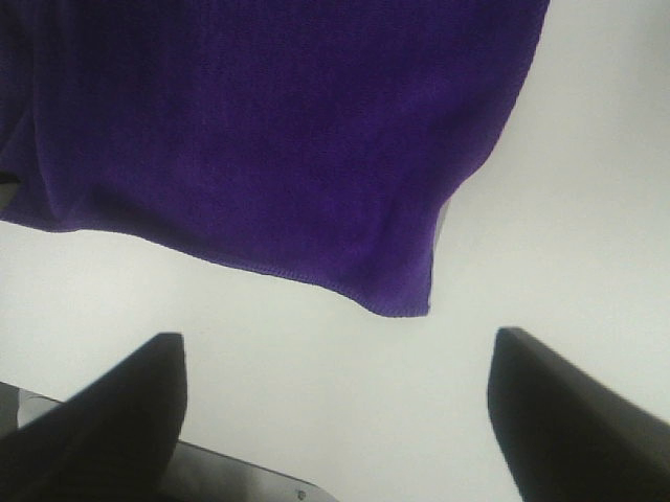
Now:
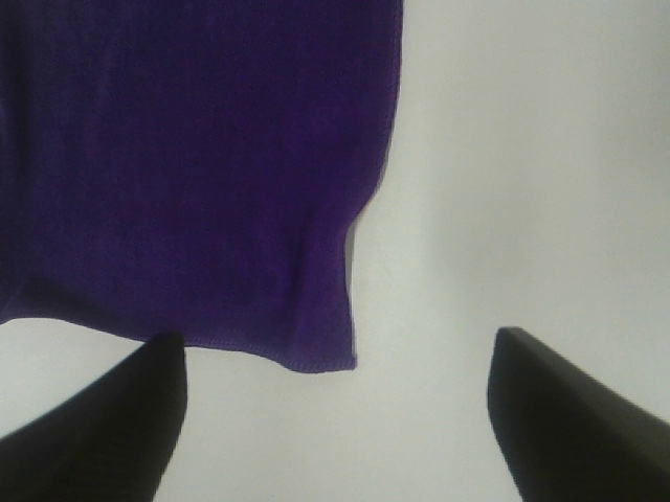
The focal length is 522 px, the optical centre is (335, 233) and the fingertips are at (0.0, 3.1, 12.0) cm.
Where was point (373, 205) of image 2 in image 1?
[474, 177]
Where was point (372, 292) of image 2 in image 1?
[456, 250]
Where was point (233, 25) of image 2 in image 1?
out of view
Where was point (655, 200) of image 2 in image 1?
out of view
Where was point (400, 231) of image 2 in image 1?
[497, 206]
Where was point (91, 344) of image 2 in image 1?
[167, 257]
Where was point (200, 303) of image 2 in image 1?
[281, 238]
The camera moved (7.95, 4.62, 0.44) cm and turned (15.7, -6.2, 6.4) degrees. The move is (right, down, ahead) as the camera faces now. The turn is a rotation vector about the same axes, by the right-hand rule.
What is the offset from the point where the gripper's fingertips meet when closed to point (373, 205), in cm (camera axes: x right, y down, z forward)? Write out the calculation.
Same point in image 1: (474, 177)
Lens distortion: small
Corrected for the turn = (474, 177) rotated by (-15.7, 6.2, -6.4) degrees = (538, 302)
Shift in x = 538 - 373 = 165 px
Pixels from centre = 538 - 335 = 203 px
Depth = (focal length · move right - pixels from centre · move ahead) / shift = (522 · 7.95 - 203 · 0.44) / 165 = (4149.9 - 89.32) / 165 = 4060.58 / 165 = 24.6 cm
Right of the camera = (x - centre x) · depth / focal length = (373 - 335) · 24.6 / 522 = 1.8 cm
Down from the camera = (y - centre y) · depth / focal length = (205 - 233) · 24.6 / 522 = -1.3 cm
From the fingertips = (right, down, depth) - fingertips = (1.8, -1.3, 24.6) - (0.0, 3.1, 12.0) = (1.8, -4.4, 12.6) cm
Between the fingers? no
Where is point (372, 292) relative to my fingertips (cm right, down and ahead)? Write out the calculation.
Same point in image 1: (456, 250)
Lens distortion: small
Corrected for the turn = (456, 250) rotated by (-15.7, 6.2, -6.4) degrees = (534, 383)
Shift in x = 534 - 372 = 162 px
Pixels from centre = 534 - 335 = 199 px
Depth = (focal length · move right - pixels from centre · move ahead) / shift = (522 · 7.95 - 199 · 0.44) / 162 = (4149.9 - 87.56) / 162 = 4062.34 / 162 = 25.1 cm
Right of the camera = (x - centre x) · depth / focal length = (372 - 335) · 25.1 / 522 = 1.8 cm
Down from the camera = (y - centre y) · depth / focal length = (292 - 233) · 25.1 / 522 = 2.8 cm
From the fingertips = (right, down, depth) - fingertips = (1.8, 2.8, 25.1) - (0.0, 3.1, 12.0) = (1.8, -0.3, 13.1) cm
Between the fingers? no
